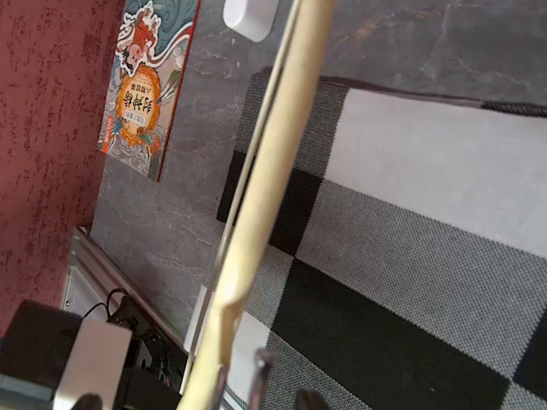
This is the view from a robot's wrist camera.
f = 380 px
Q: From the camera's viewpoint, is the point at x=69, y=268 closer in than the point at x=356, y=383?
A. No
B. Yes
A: A. No
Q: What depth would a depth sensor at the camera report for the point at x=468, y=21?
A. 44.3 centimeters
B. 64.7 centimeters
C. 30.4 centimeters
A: C. 30.4 centimeters
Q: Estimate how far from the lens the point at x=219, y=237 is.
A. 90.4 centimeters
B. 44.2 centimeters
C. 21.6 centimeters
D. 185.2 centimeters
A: B. 44.2 centimeters
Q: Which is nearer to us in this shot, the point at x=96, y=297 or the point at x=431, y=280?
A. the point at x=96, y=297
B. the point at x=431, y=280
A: B. the point at x=431, y=280
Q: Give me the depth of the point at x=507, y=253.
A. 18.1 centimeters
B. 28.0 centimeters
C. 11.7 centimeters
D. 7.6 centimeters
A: B. 28.0 centimeters
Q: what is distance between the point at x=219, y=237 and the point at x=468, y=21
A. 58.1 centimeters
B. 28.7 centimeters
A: B. 28.7 centimeters
